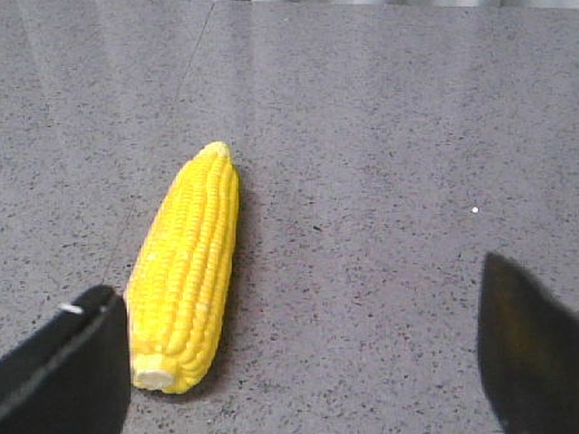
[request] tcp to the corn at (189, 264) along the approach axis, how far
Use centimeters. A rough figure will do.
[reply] 18
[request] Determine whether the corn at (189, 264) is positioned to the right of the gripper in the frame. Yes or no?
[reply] no
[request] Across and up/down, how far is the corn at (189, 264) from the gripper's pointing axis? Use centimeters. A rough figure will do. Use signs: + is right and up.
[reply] [-6, -9]
